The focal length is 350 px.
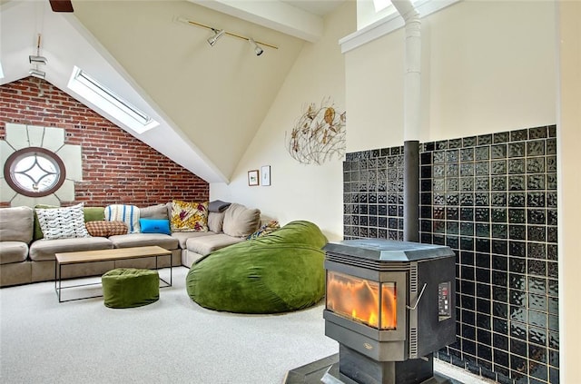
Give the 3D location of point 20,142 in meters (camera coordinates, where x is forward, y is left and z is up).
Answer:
(5.03, 3.84, 0.71)

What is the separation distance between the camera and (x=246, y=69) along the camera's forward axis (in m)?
4.30

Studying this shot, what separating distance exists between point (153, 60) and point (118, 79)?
509 millimetres

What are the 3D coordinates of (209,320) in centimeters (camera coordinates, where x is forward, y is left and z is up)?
(285, 66, -104)

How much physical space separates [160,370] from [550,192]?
7.45 feet

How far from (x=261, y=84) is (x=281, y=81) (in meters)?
0.28

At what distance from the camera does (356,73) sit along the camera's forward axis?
2734 mm

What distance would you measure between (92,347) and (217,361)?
0.90 meters

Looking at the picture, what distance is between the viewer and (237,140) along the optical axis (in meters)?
5.25

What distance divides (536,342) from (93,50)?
169 inches

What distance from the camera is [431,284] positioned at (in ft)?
5.64

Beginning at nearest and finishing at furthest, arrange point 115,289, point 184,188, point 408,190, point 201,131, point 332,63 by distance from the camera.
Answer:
point 408,190 → point 115,289 → point 332,63 → point 201,131 → point 184,188

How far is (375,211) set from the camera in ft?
8.43

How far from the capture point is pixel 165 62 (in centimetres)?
384

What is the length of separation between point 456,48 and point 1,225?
5.16m

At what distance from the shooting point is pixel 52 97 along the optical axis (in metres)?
5.30

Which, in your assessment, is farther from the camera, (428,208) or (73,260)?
(73,260)

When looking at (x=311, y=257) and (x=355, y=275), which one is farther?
(x=311, y=257)

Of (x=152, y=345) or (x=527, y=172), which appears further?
(x=152, y=345)

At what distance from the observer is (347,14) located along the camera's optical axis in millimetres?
3648

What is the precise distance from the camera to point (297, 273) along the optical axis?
309 centimetres

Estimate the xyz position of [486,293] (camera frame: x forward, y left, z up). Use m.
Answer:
(1.93, -1.07, -0.55)

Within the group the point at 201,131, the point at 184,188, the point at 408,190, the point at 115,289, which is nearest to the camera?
the point at 408,190
